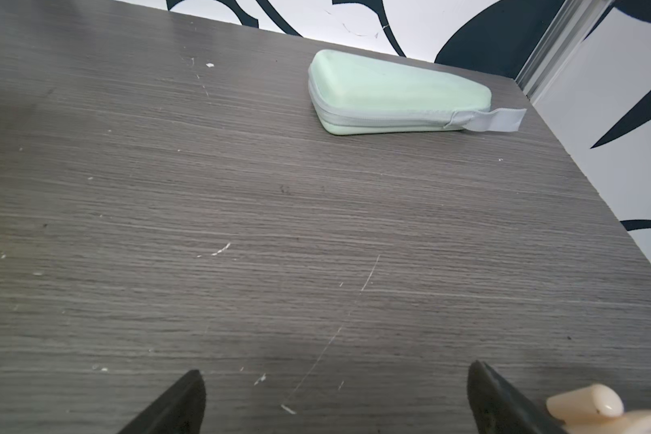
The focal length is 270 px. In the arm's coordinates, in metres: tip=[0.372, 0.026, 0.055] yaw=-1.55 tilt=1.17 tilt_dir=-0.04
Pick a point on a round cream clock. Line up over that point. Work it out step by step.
Round cream clock: pixel (639, 428)
Spot straight below the gripper: (326, 396)
Error right in the image ≈ 0.123 m
Error up in the image ≈ -0.014 m
Image right, in the arm's axes = (cos(yaw), sin(yaw)) = (cos(-1.55), sin(-1.55)) = (0.021, -1.000)
Image up, in the arm's axes = (-sin(yaw), cos(yaw)) = (1.000, 0.021)
Move = error right · image right + error up · image up = 0.123 · (0.021, -1.000) + (-0.014) · (1.000, 0.021) = (-0.011, -0.123) m
Target = tip + move = (0.372, 0.026) + (-0.011, -0.123) = (0.361, -0.097) m
Distance to move = √((-0.011)² + (-0.123)²) = 0.123 m
Already lined up (within 0.02 m)? 0.123 ≥ 0.02, so no
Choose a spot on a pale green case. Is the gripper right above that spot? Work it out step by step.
Pale green case: pixel (386, 91)
Spot straight below the gripper: (326, 396)
Error right in the image ≈ 0.041 m
Error up in the image ≈ 0.198 m
Image right, in the arm's axes = (cos(yaw), sin(yaw)) = (cos(-1.55), sin(-1.55)) = (0.021, -1.000)
Image up, in the arm's axes = (-sin(yaw), cos(yaw)) = (1.000, 0.021)
Move = error right · image right + error up · image up = 0.041 · (0.021, -1.000) + 0.198 · (1.000, 0.021) = (0.199, -0.037) m
Target = tip + move = (0.372, 0.026) + (0.199, -0.037) = (0.571, -0.011) m
Distance to move = √(0.199² + (-0.037)²) = 0.202 m
Lined up (within 0.02 m)? 0.202 ≥ 0.02, so no
